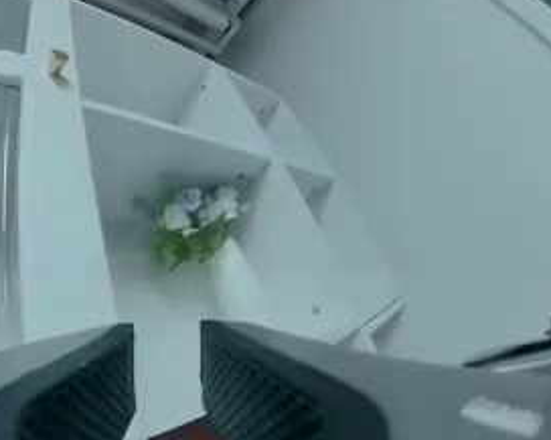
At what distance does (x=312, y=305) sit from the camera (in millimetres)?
530

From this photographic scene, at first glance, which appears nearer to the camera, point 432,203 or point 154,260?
point 154,260

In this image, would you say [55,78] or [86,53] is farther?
[86,53]

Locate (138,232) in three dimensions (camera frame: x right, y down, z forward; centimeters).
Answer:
(-24.9, 2.8, 53.0)

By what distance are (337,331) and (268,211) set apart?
23.9 cm

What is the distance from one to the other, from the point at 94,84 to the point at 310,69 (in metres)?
0.949

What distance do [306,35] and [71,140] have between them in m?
1.306

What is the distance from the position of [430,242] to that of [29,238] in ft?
3.527

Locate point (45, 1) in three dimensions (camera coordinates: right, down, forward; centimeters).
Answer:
(-29.3, -30.7, 27.1)

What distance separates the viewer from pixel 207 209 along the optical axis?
48.8cm

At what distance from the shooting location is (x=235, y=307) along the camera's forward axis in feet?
1.590

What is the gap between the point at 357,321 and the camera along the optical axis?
0.499 meters

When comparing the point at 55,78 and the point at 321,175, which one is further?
the point at 321,175

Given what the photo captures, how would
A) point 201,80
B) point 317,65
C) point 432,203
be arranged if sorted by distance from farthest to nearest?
point 317,65 → point 432,203 → point 201,80

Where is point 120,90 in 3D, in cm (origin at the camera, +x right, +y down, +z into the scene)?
(-33.3, -29.5, 58.2)

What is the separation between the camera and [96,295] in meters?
0.168

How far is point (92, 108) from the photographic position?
281mm

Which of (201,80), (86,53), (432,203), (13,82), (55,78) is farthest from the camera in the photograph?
(432,203)

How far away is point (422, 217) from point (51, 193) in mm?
1055

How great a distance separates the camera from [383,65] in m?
1.077

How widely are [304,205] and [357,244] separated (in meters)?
0.277

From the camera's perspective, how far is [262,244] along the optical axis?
1.914ft

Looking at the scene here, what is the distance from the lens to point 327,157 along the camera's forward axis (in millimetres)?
1207
